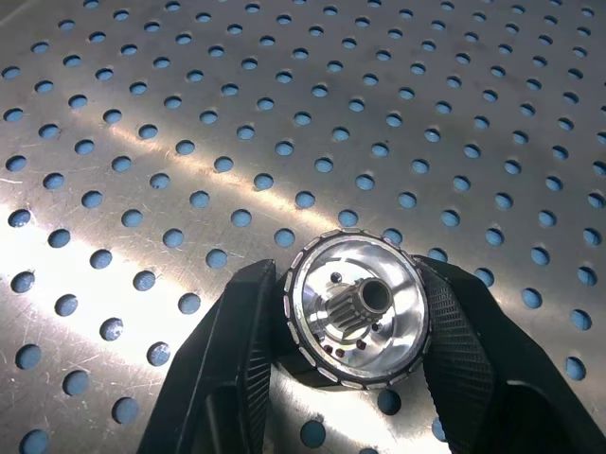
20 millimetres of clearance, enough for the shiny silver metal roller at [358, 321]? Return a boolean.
false

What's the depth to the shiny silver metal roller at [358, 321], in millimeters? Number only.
86

